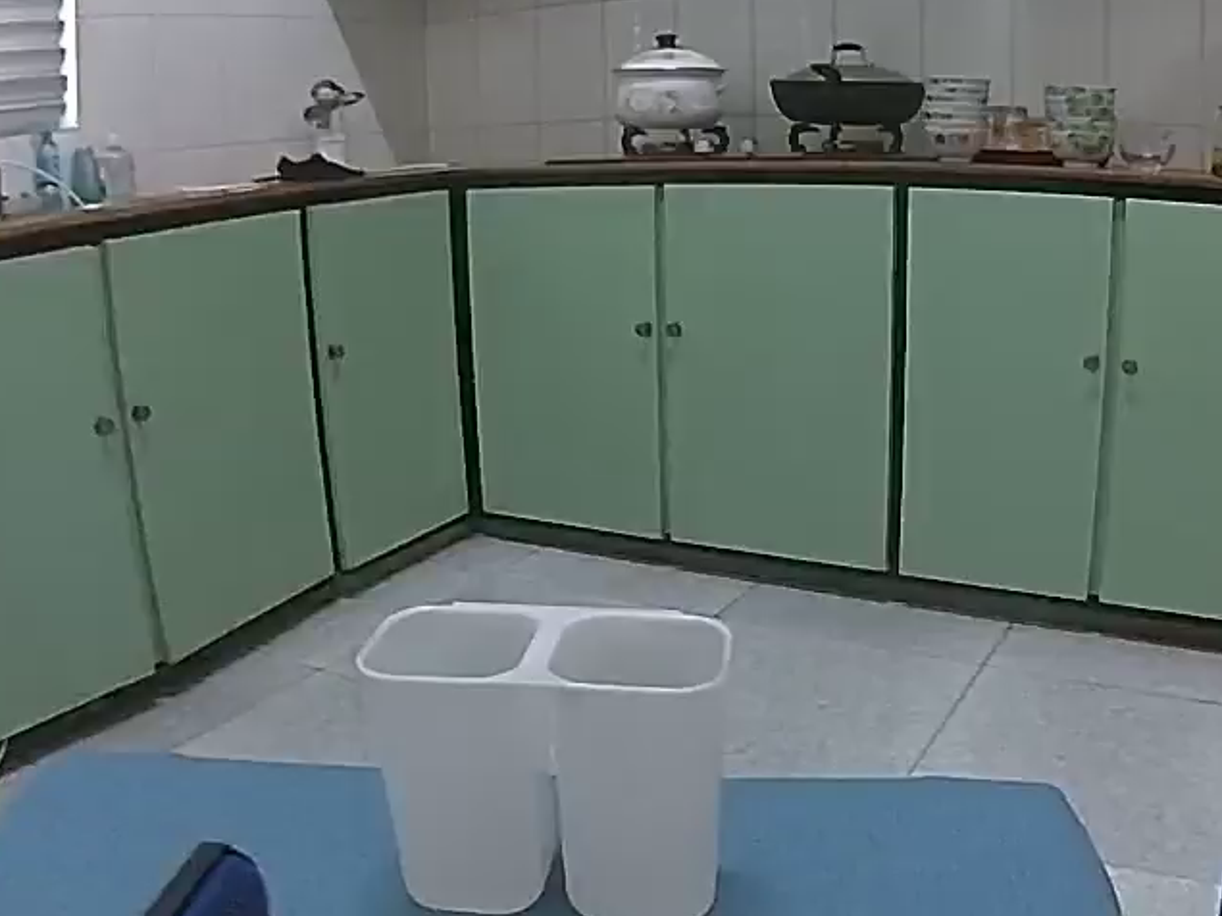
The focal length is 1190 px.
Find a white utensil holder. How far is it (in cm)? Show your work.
Location: (526, 730)
Edges: (372, 750), (720, 771)
Apparent span = sqrt((720 - 372)**2 + (771 - 750)**2) = 349 px
Real span ~ 14.6 cm
Distance = focal length * real span / apparent span = 1190 * 14.6 / 349 = 49.8 cm
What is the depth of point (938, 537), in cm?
208.5
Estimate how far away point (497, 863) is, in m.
0.488
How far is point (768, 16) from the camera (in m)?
2.481
